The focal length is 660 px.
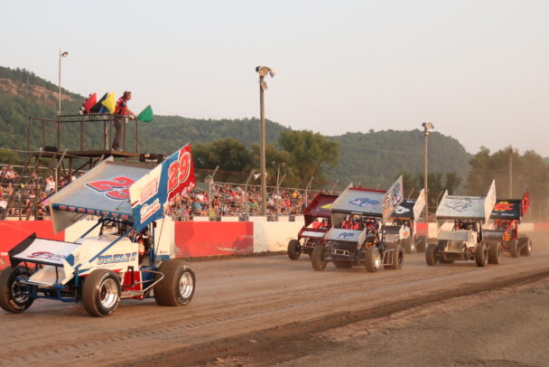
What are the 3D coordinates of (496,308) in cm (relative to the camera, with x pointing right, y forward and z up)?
(386, 1151, -218)

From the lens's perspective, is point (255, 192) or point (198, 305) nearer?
point (198, 305)

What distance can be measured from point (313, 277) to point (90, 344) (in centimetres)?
942

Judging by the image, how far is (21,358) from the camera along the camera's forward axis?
7.23 metres

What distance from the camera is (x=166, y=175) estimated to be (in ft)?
35.8

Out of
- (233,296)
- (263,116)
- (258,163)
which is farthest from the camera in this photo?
(258,163)

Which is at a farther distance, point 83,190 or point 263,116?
point 263,116

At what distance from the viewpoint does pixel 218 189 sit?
87.9ft

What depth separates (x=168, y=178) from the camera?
36.0 feet

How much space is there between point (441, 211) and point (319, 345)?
51.9 feet

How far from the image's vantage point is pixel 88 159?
2109 cm

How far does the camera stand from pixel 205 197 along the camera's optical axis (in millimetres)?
27907

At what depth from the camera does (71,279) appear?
9.94 m

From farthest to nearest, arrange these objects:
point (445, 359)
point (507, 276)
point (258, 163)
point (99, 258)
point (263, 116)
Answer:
point (258, 163)
point (263, 116)
point (507, 276)
point (99, 258)
point (445, 359)

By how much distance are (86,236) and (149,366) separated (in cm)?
462

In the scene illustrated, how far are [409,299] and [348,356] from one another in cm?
538

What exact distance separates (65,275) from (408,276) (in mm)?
10444

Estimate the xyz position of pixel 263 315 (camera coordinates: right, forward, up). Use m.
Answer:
(-0.18, 10.49, -2.09)

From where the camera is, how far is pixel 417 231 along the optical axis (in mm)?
38801

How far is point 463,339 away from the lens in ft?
28.6

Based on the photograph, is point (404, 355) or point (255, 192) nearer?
point (404, 355)

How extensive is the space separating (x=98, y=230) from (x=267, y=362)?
5189mm

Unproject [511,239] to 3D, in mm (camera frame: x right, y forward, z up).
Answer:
(9352, 26044, -2226)
